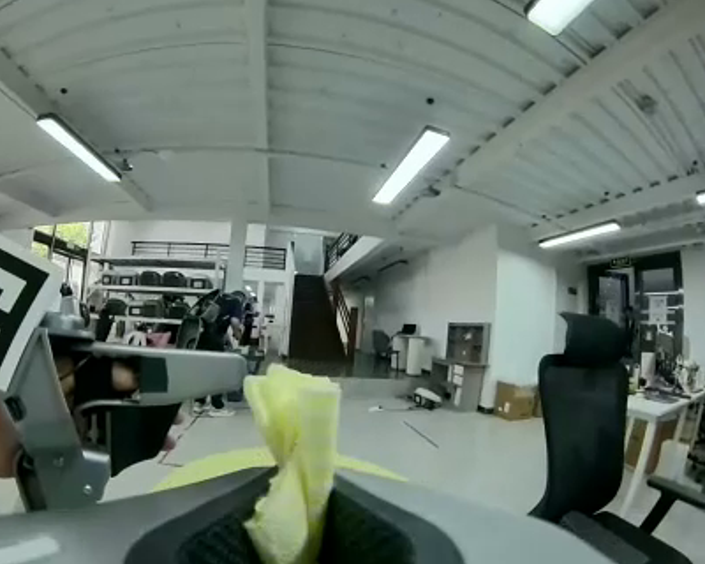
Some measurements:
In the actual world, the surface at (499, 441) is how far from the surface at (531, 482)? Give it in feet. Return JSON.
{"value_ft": 2.8}
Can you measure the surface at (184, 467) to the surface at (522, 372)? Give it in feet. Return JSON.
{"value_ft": 14.5}
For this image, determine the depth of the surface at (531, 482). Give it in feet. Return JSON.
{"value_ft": 4.9}
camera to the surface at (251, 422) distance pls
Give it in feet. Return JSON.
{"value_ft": 7.4}
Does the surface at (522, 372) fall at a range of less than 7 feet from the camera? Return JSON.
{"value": false}
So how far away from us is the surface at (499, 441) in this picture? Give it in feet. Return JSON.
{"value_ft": 7.6}
